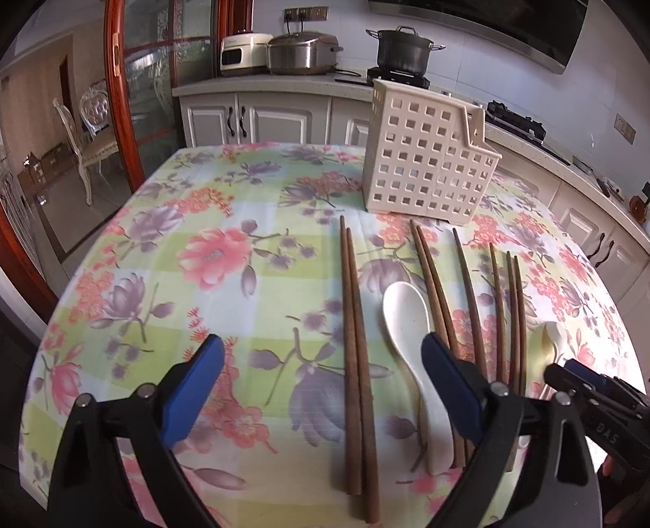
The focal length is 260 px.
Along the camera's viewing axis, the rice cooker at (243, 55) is 822 millimeters out.
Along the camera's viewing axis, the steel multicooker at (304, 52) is 760 millimeters out.
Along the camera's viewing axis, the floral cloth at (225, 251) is 235 millimeters out.
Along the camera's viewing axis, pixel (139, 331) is 164 millimeters out.
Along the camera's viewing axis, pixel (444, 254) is 256 millimeters out.
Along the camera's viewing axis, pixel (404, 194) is 272 millimeters out.
